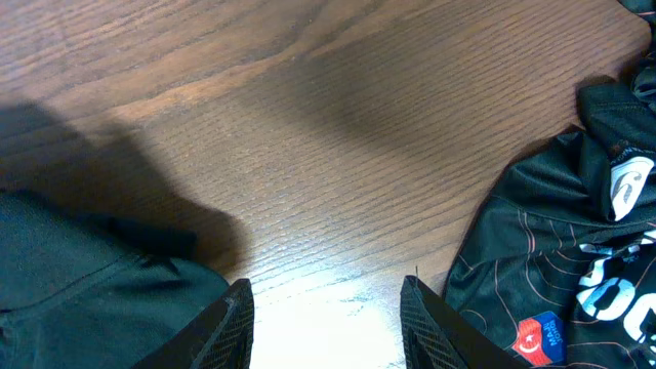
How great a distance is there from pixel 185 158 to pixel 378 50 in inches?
6.50

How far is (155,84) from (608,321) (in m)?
0.35

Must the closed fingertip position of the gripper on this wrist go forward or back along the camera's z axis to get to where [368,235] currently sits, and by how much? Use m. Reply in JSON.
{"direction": "forward", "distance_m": 0.146}

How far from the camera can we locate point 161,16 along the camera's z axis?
0.26 meters

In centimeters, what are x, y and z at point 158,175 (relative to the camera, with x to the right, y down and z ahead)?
(-12.6, -0.5, 25.1)

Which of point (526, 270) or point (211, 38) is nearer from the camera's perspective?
point (526, 270)

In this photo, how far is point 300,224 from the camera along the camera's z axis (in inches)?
9.58

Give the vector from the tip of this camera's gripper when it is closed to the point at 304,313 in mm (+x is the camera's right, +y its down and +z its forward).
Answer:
(-14, 60, 147)

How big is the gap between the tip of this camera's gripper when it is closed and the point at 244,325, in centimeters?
2.3

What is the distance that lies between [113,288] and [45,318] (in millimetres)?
47

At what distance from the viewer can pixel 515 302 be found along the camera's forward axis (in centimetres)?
22.9

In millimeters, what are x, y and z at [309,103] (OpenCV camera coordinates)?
(-12, -59, 246)

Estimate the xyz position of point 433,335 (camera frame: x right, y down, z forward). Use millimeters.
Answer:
(22, 32, 69)

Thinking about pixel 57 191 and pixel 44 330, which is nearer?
pixel 44 330

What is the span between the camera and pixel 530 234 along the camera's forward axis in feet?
0.72

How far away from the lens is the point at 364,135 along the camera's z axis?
0.796ft

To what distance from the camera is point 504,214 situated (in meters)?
0.23

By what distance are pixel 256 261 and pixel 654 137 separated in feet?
0.90

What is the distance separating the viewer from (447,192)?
238mm

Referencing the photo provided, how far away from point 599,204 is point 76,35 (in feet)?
1.29

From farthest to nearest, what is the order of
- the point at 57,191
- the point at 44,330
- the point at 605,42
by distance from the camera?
the point at 57,191, the point at 605,42, the point at 44,330

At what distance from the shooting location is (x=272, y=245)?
24.4 centimetres

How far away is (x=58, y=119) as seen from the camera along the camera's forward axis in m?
0.26

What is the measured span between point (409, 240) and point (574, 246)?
0.367 feet

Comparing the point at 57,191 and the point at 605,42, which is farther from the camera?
the point at 57,191

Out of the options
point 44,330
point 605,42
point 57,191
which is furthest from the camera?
point 57,191

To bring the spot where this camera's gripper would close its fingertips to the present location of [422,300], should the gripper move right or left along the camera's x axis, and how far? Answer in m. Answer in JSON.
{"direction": "right", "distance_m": 0.023}
